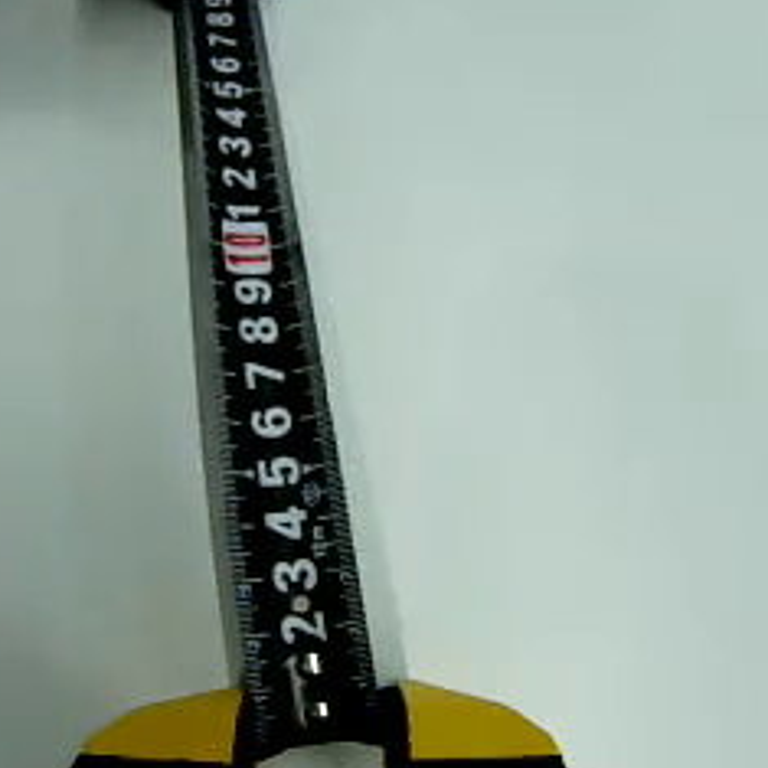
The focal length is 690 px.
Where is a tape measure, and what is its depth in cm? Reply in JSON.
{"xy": [282, 508], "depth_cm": 11.8}
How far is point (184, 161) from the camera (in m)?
0.17
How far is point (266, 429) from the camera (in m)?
0.12
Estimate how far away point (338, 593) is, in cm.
11.3
